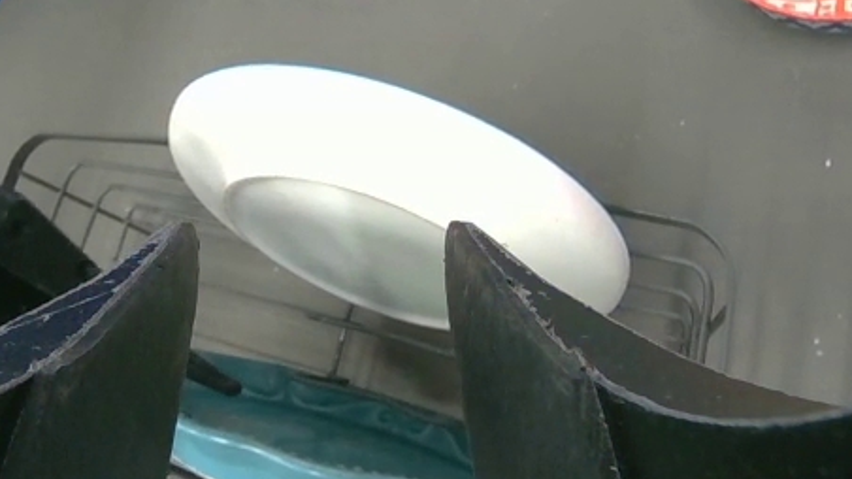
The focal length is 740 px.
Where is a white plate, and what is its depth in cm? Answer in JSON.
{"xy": [342, 170], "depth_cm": 26.7}
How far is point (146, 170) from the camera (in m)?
0.556
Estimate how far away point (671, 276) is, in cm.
36.0
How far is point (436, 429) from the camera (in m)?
0.294
